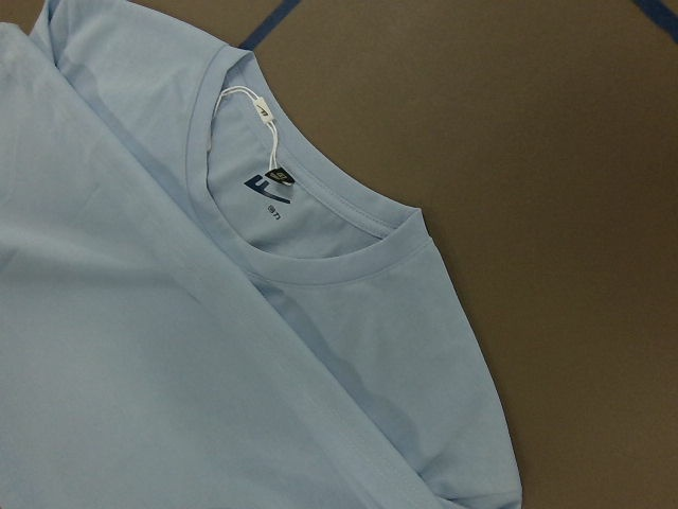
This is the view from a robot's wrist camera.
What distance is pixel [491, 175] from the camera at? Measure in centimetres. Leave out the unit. 29.4
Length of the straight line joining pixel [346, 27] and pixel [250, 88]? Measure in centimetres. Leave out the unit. 7.8
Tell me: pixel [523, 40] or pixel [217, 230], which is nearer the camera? pixel [523, 40]
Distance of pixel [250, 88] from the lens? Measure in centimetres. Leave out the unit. 34.5
